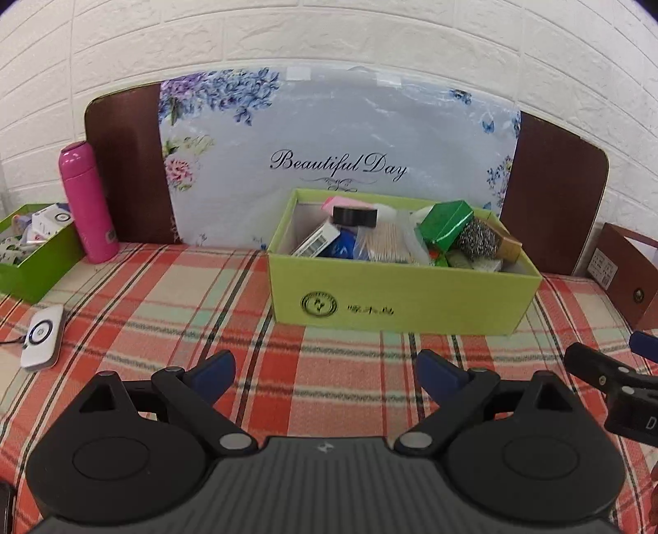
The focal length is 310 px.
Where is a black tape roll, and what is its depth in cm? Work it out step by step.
Location: (354, 216)
Edge pixels: (331, 216), (376, 218)
Span in the image = √((376 − 331)² + (218 − 216)²) = 45 px
Real span ≈ 4.8 cm
Distance = focal length × real span ÷ span in the image = 310 × 4.8 ÷ 45 = 33.1 cm
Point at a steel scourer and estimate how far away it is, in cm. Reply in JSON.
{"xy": [477, 238], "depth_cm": 29.8}
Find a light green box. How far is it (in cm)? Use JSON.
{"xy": [401, 297], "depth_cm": 28.3}
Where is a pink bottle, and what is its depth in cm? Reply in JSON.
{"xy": [86, 203], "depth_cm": 34.5}
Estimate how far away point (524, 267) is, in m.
0.288
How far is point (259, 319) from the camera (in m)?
0.321
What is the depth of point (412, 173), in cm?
36.7
